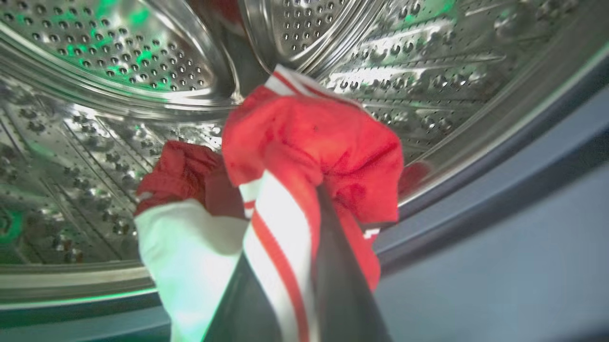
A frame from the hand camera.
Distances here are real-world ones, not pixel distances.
Next, the distance between the point at [494, 185] and the point at [126, 315]. -> About 215 millimetres
Under 68 millimetres from the camera, the point at [444, 177]? -> No
Checking: how far is the point at [452, 158] from my camera right now? -> About 154 millimetres
What is the distance between the camera and the point at [494, 185]? -> About 126 millimetres
